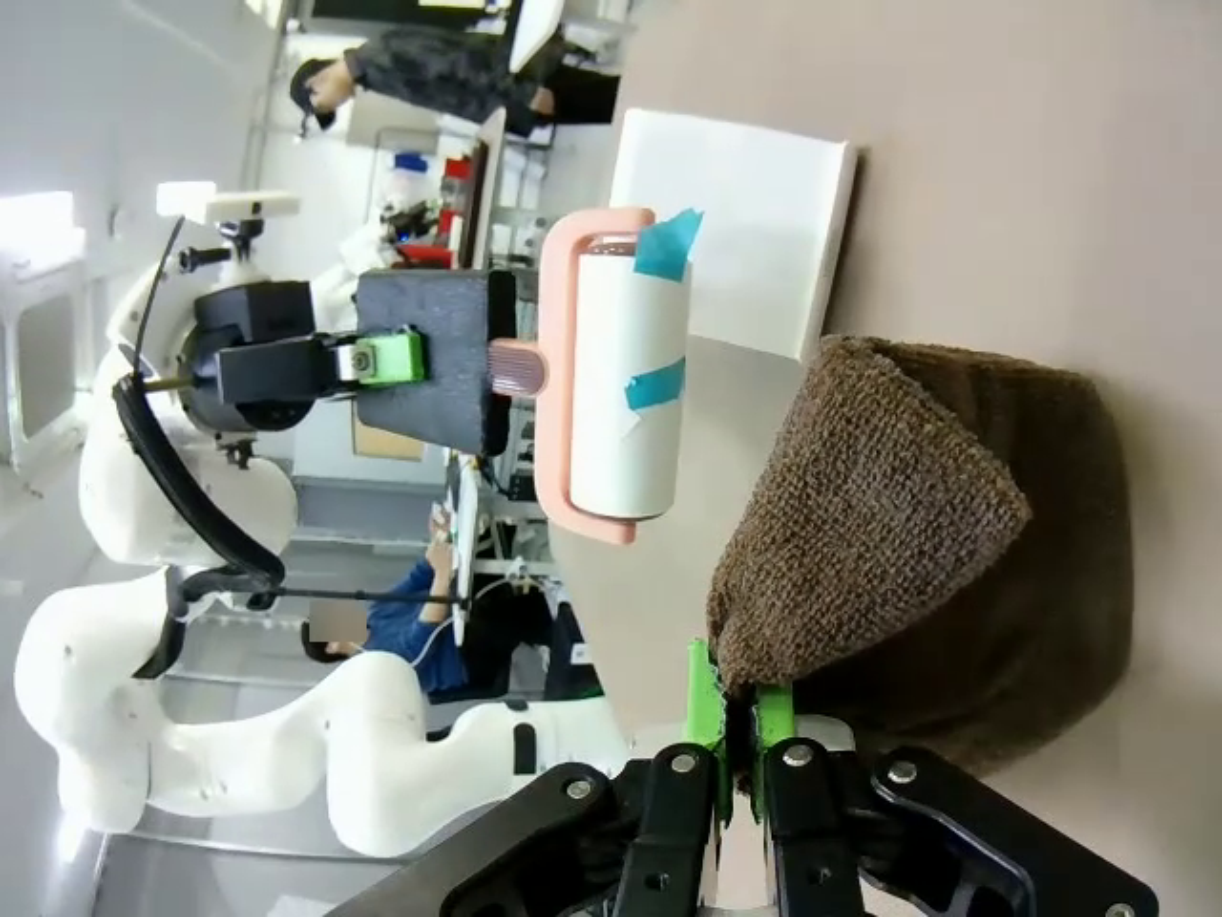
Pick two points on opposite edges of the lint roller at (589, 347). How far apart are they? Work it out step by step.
Real size ≈ 13.0 cm
Opposite edges: (574, 530), (601, 210)
Size in the image = √((601 − 574)² + (530 − 210)²) = 321 px
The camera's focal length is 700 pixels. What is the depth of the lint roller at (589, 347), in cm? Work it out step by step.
Distance = focal length × real size ÷ size in the image = 700 × 13.0 ÷ 321 = 28.3 cm
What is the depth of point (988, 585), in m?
0.15
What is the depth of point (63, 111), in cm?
184.5
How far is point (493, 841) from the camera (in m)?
0.09
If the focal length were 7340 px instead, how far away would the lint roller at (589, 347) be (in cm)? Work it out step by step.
Distance = focal length × real size ÷ size in the image = 7340 × 13.0 ÷ 321 = 297.3 cm
